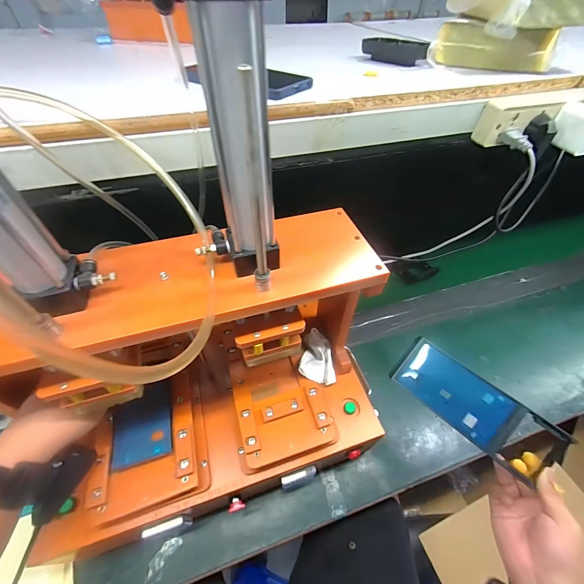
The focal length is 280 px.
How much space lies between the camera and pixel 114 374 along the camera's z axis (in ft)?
0.46

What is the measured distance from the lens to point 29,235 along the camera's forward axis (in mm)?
214

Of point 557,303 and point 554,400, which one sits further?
point 557,303

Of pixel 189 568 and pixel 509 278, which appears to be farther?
pixel 509 278

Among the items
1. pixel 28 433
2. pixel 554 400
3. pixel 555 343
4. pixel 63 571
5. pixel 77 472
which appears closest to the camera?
pixel 28 433

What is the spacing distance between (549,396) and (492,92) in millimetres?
574

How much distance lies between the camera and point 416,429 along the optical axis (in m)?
0.52

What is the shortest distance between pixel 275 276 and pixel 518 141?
1.279ft

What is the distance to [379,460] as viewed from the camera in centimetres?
48.6

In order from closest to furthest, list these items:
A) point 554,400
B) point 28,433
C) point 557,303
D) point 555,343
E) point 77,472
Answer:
point 28,433 → point 77,472 → point 554,400 → point 555,343 → point 557,303

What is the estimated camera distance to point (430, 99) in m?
0.37

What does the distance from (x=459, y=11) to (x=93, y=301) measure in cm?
74.2

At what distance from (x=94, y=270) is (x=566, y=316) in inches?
40.04

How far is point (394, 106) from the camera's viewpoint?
0.36m

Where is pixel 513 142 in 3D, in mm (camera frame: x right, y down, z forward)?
(305, -206, 392)

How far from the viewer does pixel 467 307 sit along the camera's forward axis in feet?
2.32

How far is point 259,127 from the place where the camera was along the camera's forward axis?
193mm

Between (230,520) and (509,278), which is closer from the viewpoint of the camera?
(230,520)

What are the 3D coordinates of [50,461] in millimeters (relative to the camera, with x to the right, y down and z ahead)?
(-249, 174, 294)

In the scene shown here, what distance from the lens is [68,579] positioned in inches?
15.30

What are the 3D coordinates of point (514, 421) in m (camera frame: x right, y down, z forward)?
(0.272, 0.158, 0.348)

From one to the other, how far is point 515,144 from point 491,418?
0.37m

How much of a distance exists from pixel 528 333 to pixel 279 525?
2.193ft
